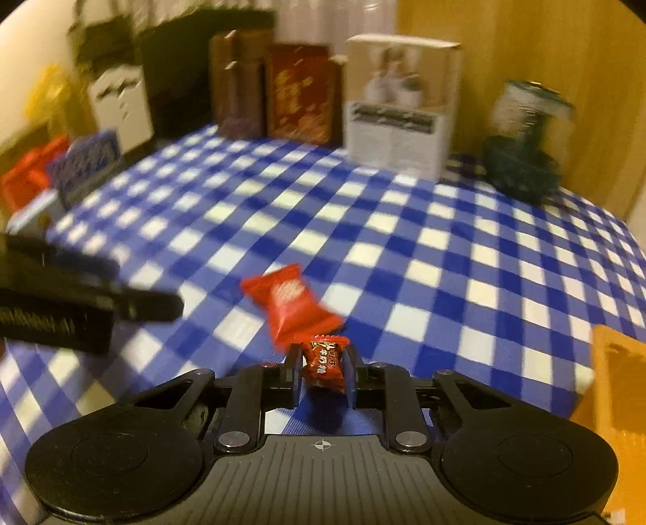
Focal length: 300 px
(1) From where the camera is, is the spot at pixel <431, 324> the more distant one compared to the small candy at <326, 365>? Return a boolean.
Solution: True
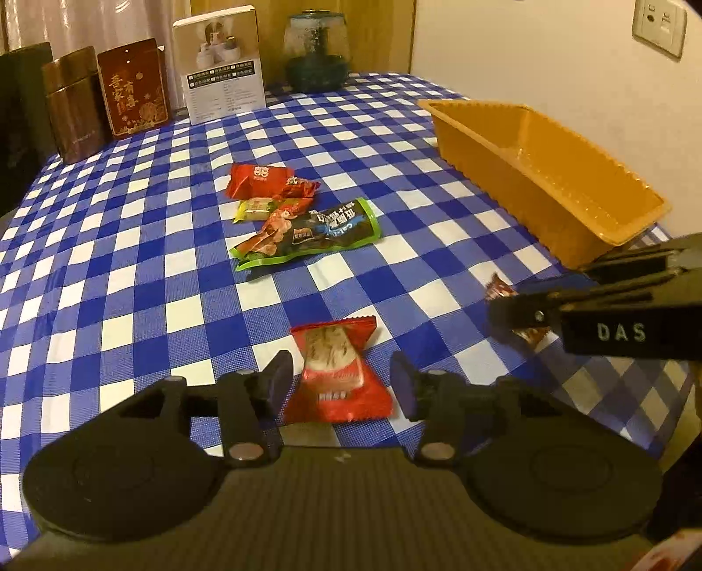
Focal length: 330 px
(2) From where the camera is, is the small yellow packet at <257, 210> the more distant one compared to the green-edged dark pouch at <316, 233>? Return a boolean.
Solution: True
